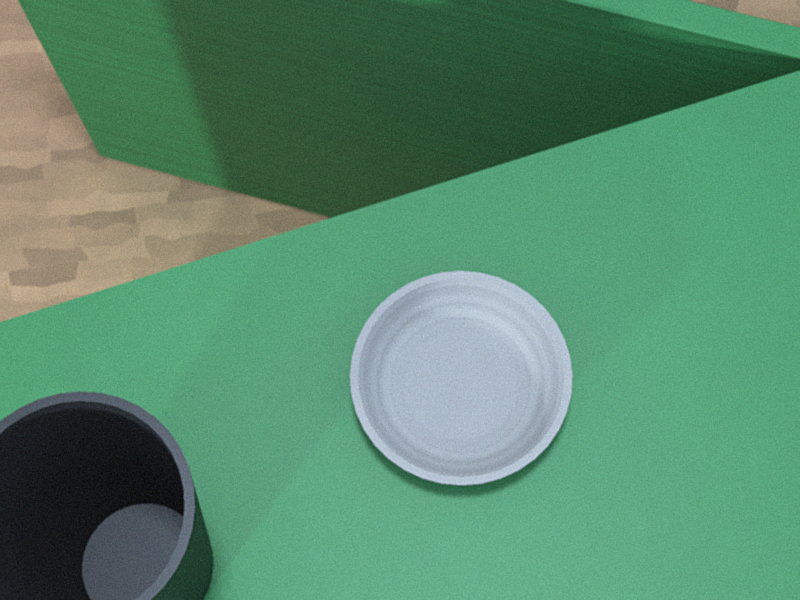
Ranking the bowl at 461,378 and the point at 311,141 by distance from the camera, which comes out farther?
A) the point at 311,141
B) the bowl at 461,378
A) the point at 311,141

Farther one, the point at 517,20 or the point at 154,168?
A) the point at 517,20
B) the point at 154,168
B) the point at 154,168

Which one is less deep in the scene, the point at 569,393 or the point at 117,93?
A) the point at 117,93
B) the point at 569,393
B) the point at 569,393

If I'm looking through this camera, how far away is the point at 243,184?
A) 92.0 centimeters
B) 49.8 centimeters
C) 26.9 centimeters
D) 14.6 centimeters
A) 92.0 centimeters

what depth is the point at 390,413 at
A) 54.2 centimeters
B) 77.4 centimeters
A) 54.2 centimeters

